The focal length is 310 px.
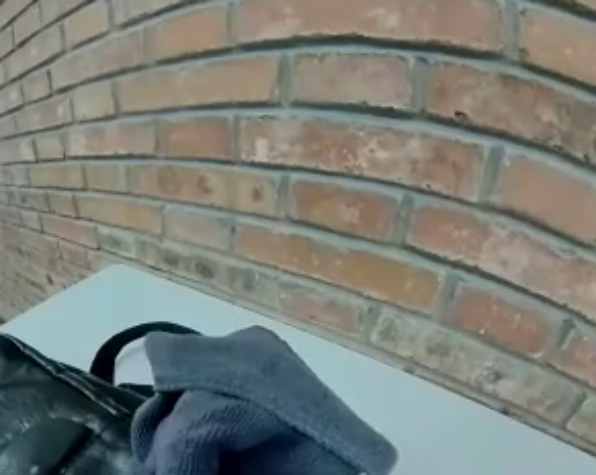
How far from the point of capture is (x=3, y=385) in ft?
0.343

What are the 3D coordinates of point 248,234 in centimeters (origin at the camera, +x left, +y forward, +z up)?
(5.7, 37.6, 0.5)

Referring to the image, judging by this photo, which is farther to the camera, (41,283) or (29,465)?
(41,283)

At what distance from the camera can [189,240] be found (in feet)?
1.363

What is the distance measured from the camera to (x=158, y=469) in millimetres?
70

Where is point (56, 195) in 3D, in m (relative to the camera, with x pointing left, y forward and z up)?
(0.472, 0.513, 0.116)

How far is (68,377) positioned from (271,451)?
129mm

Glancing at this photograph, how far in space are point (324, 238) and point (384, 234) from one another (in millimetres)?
60

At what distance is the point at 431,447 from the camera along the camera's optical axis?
25.8 cm

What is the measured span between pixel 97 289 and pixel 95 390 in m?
0.339

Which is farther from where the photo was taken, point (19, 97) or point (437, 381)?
point (19, 97)

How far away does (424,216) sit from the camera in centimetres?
30.0

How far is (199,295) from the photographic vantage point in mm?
425

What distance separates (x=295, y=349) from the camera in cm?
35.1

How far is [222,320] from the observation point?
380 millimetres

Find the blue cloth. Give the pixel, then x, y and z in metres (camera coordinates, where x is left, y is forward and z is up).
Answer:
[242,406], at (0.016, 0.095, -0.057)

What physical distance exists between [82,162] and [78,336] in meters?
0.315

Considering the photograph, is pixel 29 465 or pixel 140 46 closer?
pixel 29 465
